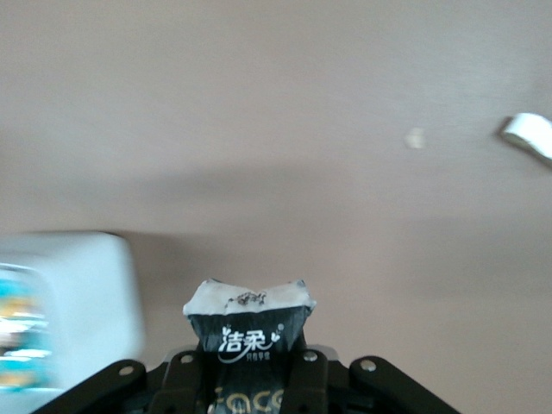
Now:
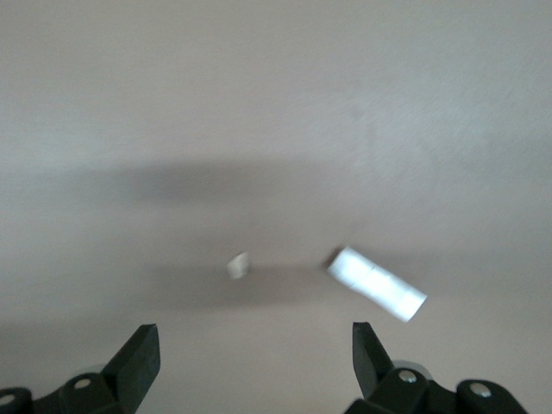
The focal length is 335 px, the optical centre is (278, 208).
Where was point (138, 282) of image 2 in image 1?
[322, 158]
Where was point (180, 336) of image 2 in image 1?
[357, 206]
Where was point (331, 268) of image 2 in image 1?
[502, 135]
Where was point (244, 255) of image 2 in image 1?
[419, 129]
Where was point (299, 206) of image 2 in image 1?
[473, 80]
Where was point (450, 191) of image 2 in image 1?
out of view
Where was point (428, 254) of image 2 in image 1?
out of view
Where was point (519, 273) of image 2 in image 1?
out of view
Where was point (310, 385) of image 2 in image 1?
[474, 248]
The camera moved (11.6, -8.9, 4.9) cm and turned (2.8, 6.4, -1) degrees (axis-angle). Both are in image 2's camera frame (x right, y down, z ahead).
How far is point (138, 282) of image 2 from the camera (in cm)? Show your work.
Same point in image 1: (322, 158)
Lens distortion: small
With the camera's turn undone = (322, 158) rotated by (-2.8, -6.4, 1) degrees = (285, 175)
Disparity in x = 285 - 138 = 147 px
Pixels from centre = 285 - 278 = 7 px
Depth = (focal length * move right - pixels from centre * move ahead) / disparity = (335 * 11.6 - 7 * 4.9) / 147 = (3886 - 34.3) / 147 = 3851.7 / 147 = 26.2 cm
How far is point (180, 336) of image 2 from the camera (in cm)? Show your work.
Same point in image 1: (357, 206)
Lens distortion: small
With the camera's turn undone = (357, 206) rotated by (-2.8, -6.4, 1) degrees = (318, 223)
Disparity in x = 318 - 180 = 138 px
Pixels from centre = 318 - 278 = 40 px
Depth = (focal length * move right - pixels from centre * move ahead) / disparity = (335 * 11.6 - 40 * 4.9) / 138 = (3886 - 196) / 138 = 3690 / 138 = 26.7 cm
